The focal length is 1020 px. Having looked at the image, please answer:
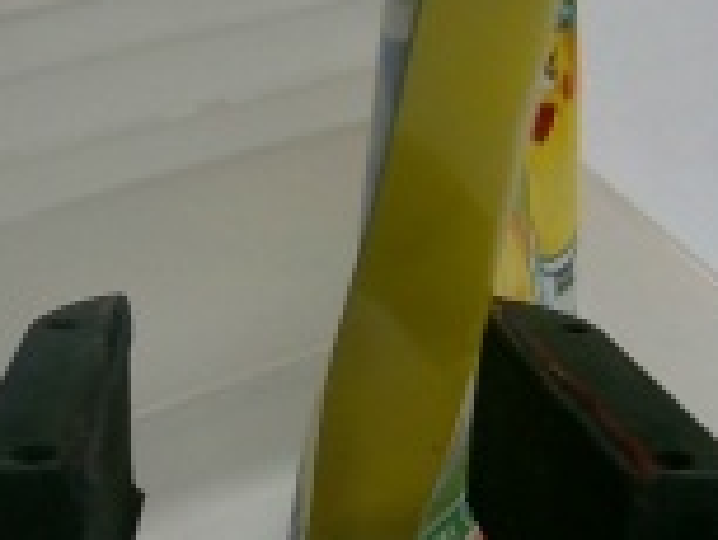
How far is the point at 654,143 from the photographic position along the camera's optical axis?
33.0 cm

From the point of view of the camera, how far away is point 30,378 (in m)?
0.083

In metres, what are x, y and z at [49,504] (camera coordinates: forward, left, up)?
(0.069, 0.022, -0.017)

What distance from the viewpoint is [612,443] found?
3.12 inches

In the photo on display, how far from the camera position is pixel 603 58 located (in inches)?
14.31

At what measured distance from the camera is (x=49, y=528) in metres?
0.069

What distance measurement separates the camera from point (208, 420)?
225 mm

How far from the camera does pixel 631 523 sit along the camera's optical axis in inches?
2.94

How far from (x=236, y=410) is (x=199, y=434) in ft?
0.036

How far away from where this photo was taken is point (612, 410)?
0.083 m

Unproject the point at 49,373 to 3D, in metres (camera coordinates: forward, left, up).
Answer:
(0.084, 0.026, -0.009)

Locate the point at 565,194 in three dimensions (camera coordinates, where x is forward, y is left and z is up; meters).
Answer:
(0.178, -0.033, 0.012)

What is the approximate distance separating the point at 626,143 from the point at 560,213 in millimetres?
161

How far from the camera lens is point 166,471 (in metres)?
0.213
